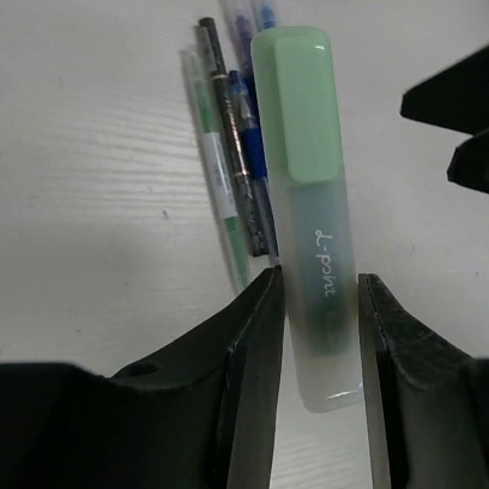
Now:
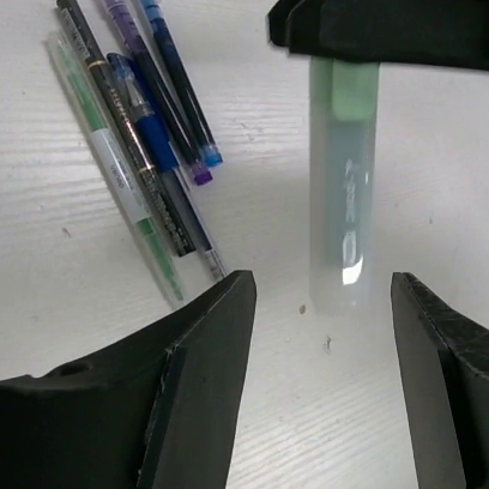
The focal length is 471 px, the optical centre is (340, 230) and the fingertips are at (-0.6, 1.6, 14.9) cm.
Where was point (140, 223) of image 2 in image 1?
[226, 220]
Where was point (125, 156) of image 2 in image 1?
[226, 159]
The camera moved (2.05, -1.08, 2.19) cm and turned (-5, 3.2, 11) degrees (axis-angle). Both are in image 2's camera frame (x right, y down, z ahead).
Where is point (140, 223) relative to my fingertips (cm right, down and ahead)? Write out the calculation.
Same point in image 1: (226, 220)
Lens distortion: small
With the camera's turn undone = (226, 220) rotated by (5, -3.2, -11) degrees = (194, 203)
Disparity in x = 194 − 140 = 54 px
Pixels from centre = 194 − 340 = -146 px
Depth = (focal length × move right − pixels from centre × move ahead) ÷ disparity = (471 × 2.05 − (-146) × 2.19) ÷ 54 = (965.55 − (-319.74)) ÷ 54 = 1285.29 ÷ 54 = 23.8 cm
Right of the camera = (x − centre x) × depth ÷ focal length = (140 − 340) × 23.8 ÷ 471 = -10.1 cm
Down from the camera = (y − centre y) × depth ÷ focal length = (223 − 230) × 23.8 ÷ 471 = -0.4 cm
Offset = (right, down, depth) − fingertips = (-10.1, -0.4, 23.8) − (-0.6, 1.6, 14.9) = (-9.5, -2.0, 8.9) cm
Between the fingers? no
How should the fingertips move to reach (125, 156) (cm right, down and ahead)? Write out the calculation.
Same point in image 1: (226, 159)
Lens distortion: small
With the camera's turn undone = (226, 159) rotated by (5, -3.2, -11) degrees = (180, 142)
Disparity in x = 180 − 125 = 55 px
Pixels from centre = 180 − 340 = -160 px
Depth = (focal length × move right − pixels from centre × move ahead) ÷ disparity = (471 × 2.05 − (-160) × 2.19) ÷ 55 = (965.55 − (-350.4)) ÷ 55 = 1315.95 ÷ 55 = 23.9 cm
Right of the camera = (x − centre x) × depth ÷ focal length = (125 − 340) × 23.9 ÷ 471 = -10.9 cm
Down from the camera = (y − centre y) × depth ÷ focal length = (156 − 230) × 23.9 ÷ 471 = -3.8 cm
Offset = (right, down, depth) − fingertips = (-10.9, -3.8, 23.9) − (-0.6, 1.6, 14.9) = (-10.3, -5.4, 9.0) cm
Between the fingers? no
